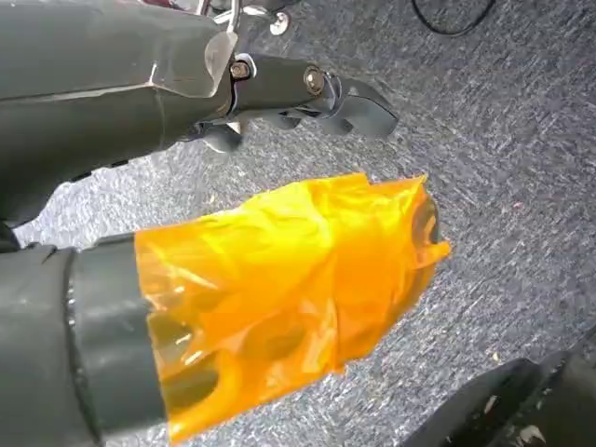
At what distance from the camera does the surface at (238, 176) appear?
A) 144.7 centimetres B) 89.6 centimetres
B

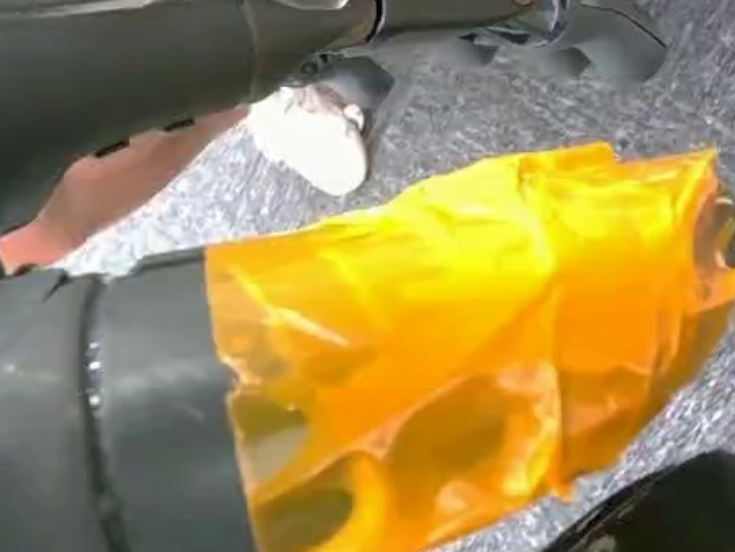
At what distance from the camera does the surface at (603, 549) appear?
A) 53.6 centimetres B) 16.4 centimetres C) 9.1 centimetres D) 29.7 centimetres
C

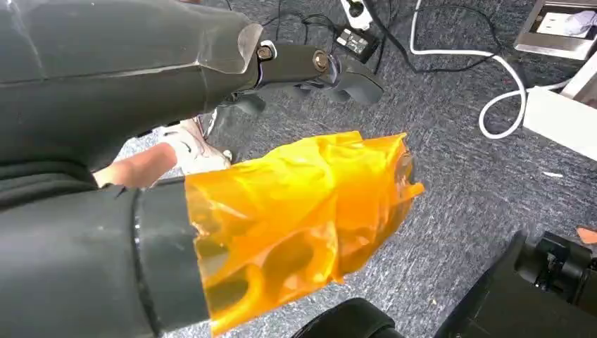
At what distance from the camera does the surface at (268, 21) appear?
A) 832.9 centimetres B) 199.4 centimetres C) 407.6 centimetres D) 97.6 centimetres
D

